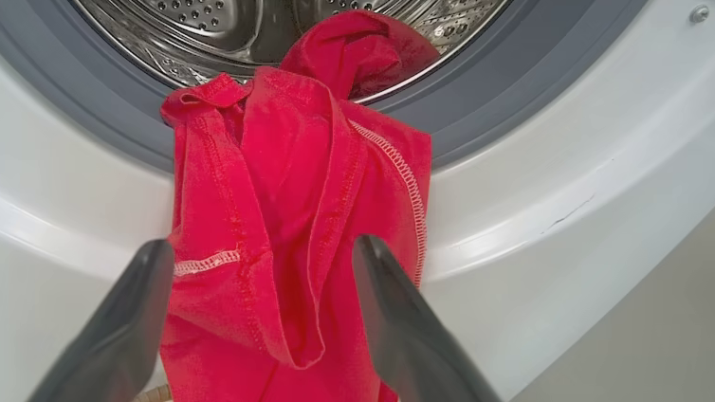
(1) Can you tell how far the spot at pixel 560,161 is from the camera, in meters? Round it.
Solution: 0.29
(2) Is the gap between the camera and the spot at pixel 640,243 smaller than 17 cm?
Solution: no
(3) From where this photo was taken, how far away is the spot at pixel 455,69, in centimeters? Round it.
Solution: 33
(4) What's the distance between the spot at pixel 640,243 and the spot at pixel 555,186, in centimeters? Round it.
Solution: 7
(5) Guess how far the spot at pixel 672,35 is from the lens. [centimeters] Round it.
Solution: 25
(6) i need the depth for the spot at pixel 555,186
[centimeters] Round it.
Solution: 30
